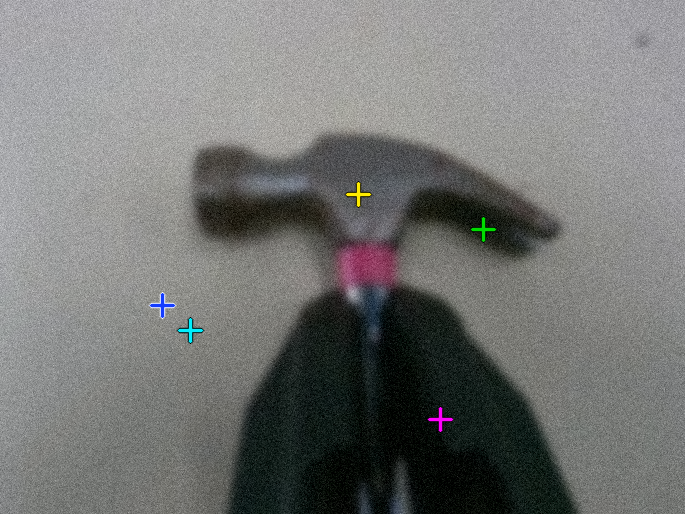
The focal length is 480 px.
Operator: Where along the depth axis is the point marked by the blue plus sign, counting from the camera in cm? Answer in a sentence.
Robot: The point marked by the blue plus sign sits about 10.3 cm away.
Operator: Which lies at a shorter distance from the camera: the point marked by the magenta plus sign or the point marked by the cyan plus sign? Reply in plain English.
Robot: The point marked by the magenta plus sign, it seems.
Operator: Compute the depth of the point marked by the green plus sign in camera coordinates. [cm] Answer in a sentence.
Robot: It's 11.0 cm away.
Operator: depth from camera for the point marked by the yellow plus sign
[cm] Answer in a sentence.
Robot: That's 9.8 cm.
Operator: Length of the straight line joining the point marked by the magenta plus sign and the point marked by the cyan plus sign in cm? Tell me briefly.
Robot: About 6.1 cm apart.
